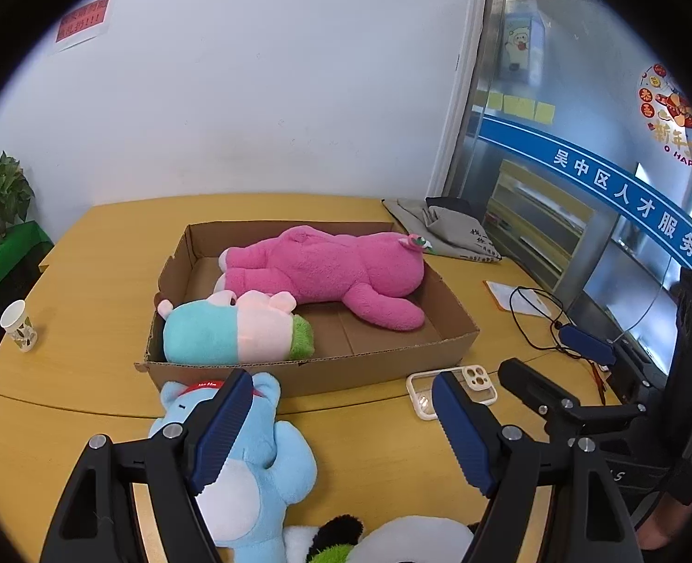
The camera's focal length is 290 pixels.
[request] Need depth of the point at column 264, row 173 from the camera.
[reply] 31.6 in
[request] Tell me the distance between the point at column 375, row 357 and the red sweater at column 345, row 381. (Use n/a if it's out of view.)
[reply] n/a
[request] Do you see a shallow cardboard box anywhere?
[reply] yes
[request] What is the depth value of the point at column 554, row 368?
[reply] 17.3 in
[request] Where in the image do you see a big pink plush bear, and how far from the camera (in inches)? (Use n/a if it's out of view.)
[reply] column 335, row 270, 16.6 in
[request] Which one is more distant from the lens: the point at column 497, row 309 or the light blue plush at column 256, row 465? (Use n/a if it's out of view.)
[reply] the point at column 497, row 309
